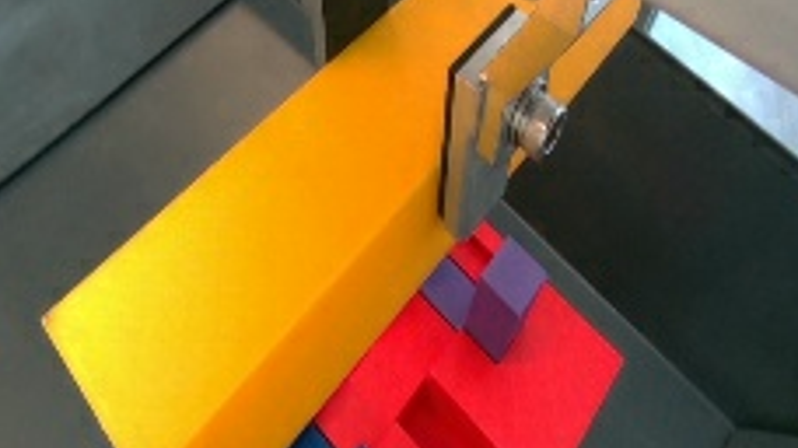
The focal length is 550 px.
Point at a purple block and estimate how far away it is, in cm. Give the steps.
Pixel: (512, 281)
Edge pixels: (477, 286), (527, 311)
Apparent size = sqrt((527 - 477)**2 + (311 - 286)**2) = 56 px
Real size ~ 3.2 cm
Distance from the camera = focal length * real size / apparent size = 550 * 3.2 / 56 = 31.4 cm
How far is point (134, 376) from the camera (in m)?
0.113
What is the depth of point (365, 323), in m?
0.144
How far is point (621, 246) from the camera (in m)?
0.411
